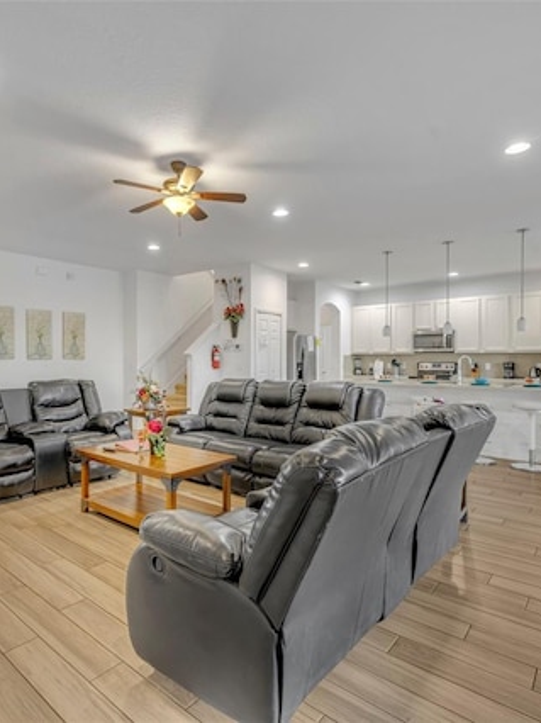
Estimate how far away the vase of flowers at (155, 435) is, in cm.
370.7
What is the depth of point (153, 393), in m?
3.904
